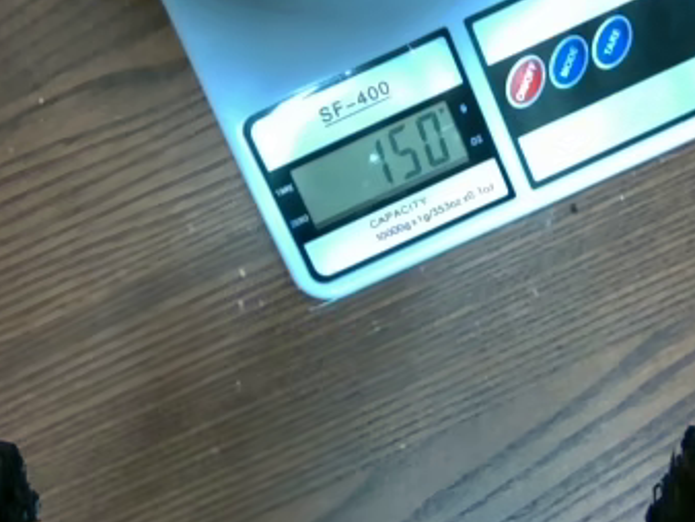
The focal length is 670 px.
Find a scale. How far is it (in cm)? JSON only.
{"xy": [434, 97], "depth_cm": 20.3}
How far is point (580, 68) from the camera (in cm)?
20.3
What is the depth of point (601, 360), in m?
0.226
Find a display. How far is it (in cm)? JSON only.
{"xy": [393, 159], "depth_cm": 20.5}
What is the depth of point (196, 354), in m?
0.226
